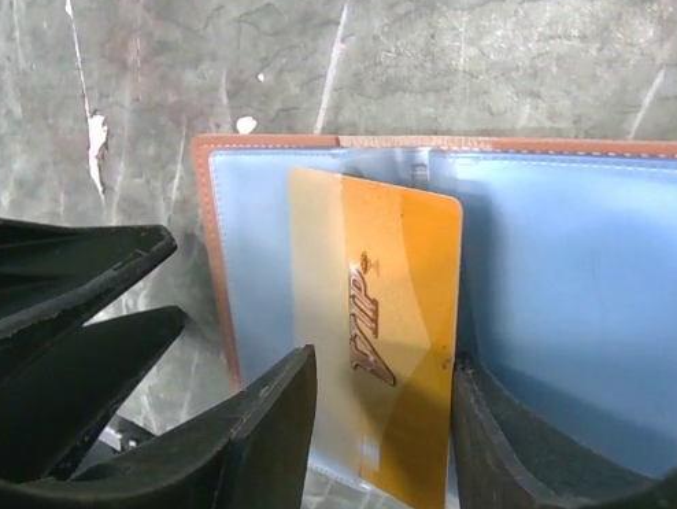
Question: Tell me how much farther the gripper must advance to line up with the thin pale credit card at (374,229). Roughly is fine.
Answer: 2 cm in the pointing direction.

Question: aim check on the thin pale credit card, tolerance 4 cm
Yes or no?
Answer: yes

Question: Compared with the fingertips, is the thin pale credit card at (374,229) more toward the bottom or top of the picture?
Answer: The thin pale credit card at (374,229) is closer to the top edge than the fingertips.

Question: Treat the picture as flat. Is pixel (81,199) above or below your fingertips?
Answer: Pixel (81,199) appears above the fingertips in the picture.

